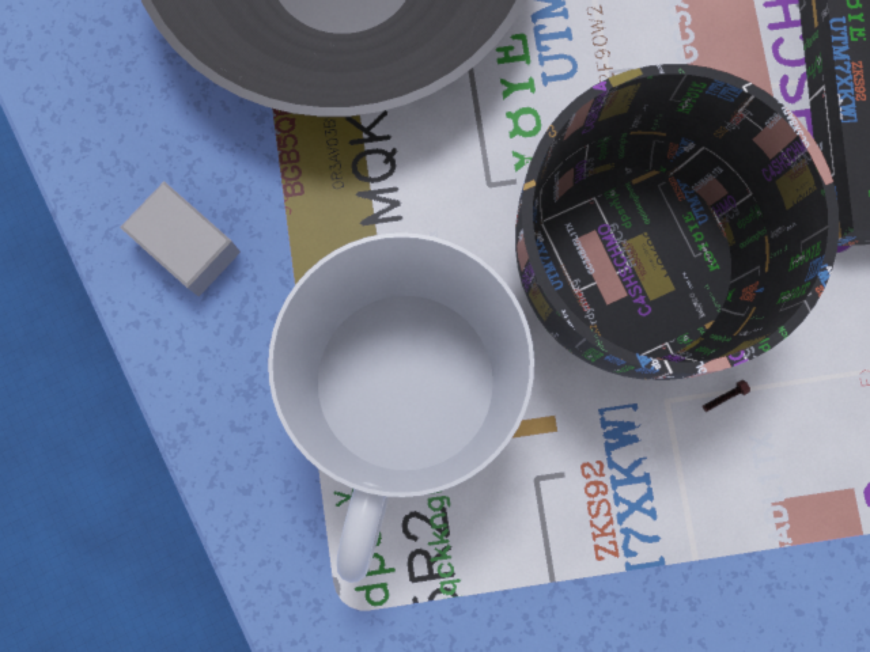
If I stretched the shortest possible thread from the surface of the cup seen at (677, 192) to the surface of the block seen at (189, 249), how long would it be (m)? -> 0.101 m.
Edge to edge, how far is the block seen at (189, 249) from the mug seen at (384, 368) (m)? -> 0.044 m.
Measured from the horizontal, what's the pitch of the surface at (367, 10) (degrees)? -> 0°.
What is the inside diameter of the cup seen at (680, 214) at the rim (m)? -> 0.090 m.
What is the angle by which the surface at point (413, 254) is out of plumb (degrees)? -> 5°.
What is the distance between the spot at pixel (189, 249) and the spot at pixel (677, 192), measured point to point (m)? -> 0.180 m.
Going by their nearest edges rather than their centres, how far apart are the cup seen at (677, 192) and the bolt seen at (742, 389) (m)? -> 0.017 m.
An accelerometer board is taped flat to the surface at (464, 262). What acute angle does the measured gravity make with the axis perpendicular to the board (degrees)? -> 85°.
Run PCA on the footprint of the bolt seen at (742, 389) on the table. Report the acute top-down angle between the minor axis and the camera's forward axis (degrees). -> 28°.
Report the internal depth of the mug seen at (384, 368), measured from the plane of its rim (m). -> 0.065 m.
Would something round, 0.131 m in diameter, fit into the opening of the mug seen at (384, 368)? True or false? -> False.
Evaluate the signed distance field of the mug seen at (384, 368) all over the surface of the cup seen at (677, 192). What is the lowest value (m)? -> 0.008 m.
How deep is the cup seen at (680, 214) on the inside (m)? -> 0.069 m.
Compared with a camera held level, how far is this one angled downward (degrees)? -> 82°.
